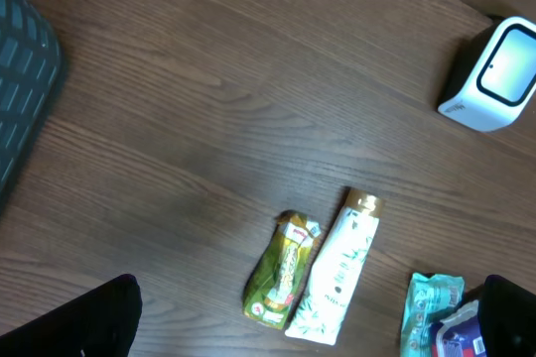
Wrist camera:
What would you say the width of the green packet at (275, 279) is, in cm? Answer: Around 5.7 cm across.
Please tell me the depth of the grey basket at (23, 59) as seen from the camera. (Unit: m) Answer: I'd estimate 0.290 m.
